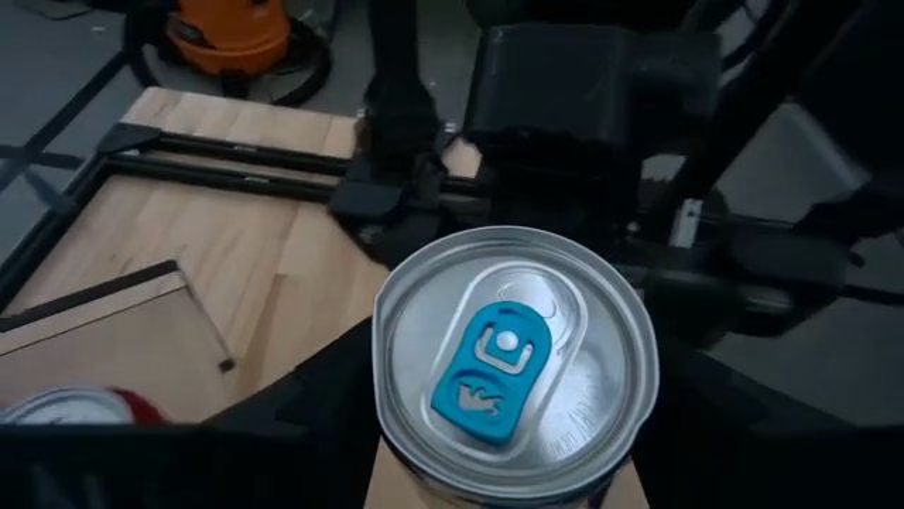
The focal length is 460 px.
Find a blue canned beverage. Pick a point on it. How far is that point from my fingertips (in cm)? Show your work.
Where the fingertips would meet: pixel (497, 338), depth ≈ 11.0 cm
Blue canned beverage: pixel (516, 366), depth ≈ 8.0 cm
Forward = object depth - fingertip depth = 8.0 - 11.0 = -3.0 cm
Right of the fingertips ≈ 0.1 cm
Down from the fingertips ≈ 0.0 cm
Distance = sqrt(forward^2 + right^2 + down^2) = sqrt((-3.0)^2 + 0.1^2 + 0.0^2) = 3.0 cm
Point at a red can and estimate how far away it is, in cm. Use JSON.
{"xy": [71, 405], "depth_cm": 17.8}
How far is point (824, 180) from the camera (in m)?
2.275
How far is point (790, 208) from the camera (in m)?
2.094
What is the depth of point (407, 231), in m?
0.188
